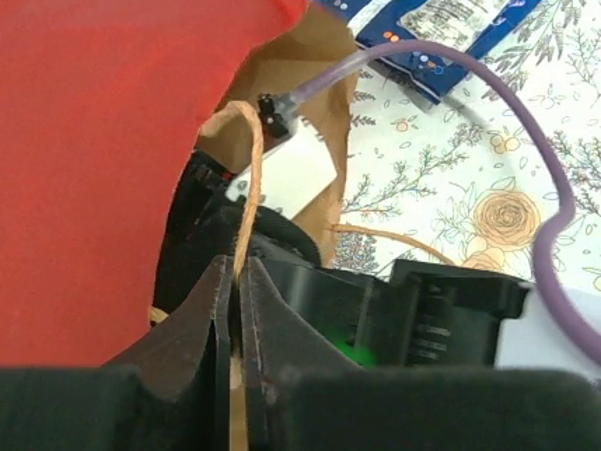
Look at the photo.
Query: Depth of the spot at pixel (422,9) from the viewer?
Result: 0.392 metres from the camera.
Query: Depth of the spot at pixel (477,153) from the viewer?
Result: 0.373 metres from the camera.
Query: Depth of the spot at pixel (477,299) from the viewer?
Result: 0.204 metres from the camera.
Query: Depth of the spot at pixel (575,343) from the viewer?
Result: 0.168 metres from the camera.
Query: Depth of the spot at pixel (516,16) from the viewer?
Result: 0.380 metres from the camera.
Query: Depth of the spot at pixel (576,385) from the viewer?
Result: 0.037 metres from the camera.
